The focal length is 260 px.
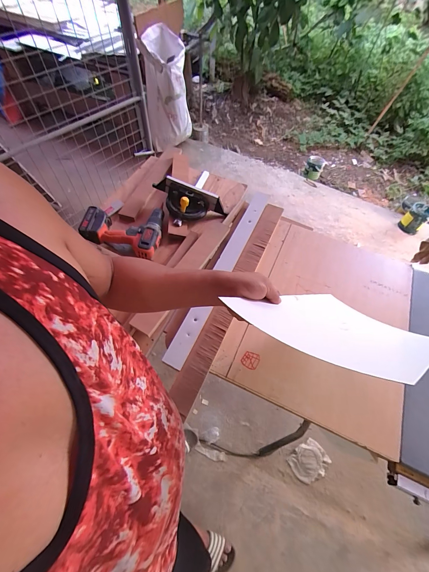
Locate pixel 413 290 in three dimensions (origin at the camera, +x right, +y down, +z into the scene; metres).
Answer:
(0.583, 0.013, 0.759)

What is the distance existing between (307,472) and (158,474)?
125.1 cm

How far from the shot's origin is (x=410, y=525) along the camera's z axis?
1.117 metres

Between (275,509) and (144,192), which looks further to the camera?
(275,509)

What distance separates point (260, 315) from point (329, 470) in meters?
1.237

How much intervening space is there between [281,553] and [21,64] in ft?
6.823

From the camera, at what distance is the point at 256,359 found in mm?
648

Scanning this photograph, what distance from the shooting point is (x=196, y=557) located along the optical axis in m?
0.663

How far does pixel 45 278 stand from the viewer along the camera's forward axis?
0.719ft

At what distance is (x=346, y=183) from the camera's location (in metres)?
2.478

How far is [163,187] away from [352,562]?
5.320ft

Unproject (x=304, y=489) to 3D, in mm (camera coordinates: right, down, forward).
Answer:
(417, 939, 1200)

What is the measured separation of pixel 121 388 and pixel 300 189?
2.386 meters

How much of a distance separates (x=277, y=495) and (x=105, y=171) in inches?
72.43

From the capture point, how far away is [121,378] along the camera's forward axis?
273mm

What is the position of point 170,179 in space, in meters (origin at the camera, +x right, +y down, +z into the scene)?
(-0.141, -0.341, 0.833)

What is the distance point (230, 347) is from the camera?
2.170 feet

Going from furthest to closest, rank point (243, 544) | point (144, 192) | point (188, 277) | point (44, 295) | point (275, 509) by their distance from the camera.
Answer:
point (275, 509) → point (243, 544) → point (144, 192) → point (188, 277) → point (44, 295)

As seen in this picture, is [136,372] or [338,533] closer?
[136,372]

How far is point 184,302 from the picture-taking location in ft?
1.532

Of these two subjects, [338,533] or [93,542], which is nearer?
[93,542]

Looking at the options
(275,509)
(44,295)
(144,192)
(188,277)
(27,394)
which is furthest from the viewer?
(275,509)

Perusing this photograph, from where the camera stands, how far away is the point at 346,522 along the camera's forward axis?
113.3 centimetres
